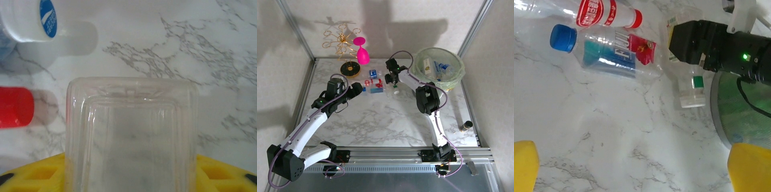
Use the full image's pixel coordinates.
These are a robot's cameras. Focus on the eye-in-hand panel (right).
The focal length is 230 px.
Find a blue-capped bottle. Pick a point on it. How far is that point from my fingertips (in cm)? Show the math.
Where the fingertips would meet: pixel (633, 153), depth: about 9.5 cm
Blue-capped bottle: pixel (611, 53), depth: about 28.5 cm
Forward = object depth - fingertip depth = 28.5 - 9.5 = 19.0 cm
Right of the fingertips: about -2.5 cm
Down from the fingertips: about -6.6 cm
Total distance = sqrt(forward^2 + right^2 + down^2) = sqrt(19.0^2 + (-2.5)^2 + (-6.6)^2) = 20.3 cm
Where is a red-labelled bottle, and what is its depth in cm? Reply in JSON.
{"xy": [593, 7], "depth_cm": 28.1}
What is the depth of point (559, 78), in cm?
29.5
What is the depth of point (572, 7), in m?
0.27
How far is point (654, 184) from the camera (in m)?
0.36
